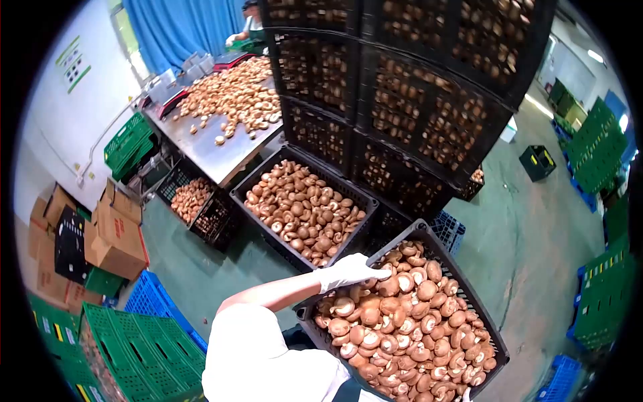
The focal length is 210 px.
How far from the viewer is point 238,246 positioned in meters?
1.411

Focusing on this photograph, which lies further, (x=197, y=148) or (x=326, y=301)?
(x=197, y=148)

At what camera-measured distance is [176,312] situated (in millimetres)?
1140

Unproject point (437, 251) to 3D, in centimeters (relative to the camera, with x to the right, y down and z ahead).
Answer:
(26.8, 11.3, 45.1)

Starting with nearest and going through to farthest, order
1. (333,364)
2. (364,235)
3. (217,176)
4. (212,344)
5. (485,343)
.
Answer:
1. (212,344)
2. (333,364)
3. (485,343)
4. (217,176)
5. (364,235)

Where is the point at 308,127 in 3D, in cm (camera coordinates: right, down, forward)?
(-8.3, -32.1, 79.8)

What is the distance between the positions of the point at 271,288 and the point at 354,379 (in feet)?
0.725

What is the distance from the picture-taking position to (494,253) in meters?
1.271

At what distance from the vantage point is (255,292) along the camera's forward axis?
1.128 feet

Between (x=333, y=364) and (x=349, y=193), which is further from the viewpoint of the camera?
(x=349, y=193)

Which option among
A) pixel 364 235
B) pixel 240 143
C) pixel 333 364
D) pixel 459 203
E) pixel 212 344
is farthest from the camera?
pixel 459 203

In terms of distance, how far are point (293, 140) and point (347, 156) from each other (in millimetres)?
311

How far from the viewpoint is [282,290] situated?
348 mm

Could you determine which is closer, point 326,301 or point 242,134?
point 326,301

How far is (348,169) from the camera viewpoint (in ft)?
2.648

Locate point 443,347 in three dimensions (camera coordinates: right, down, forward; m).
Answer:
(0.275, 0.339, 0.350)

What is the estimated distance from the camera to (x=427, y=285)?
1.401 ft

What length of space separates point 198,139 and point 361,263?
3.552 ft

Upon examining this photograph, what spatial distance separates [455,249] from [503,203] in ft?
2.764

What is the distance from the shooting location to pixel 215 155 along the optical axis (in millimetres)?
873

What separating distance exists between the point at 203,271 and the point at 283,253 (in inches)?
29.58

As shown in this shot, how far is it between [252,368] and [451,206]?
1801 mm

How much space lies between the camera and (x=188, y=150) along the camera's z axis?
0.920 m
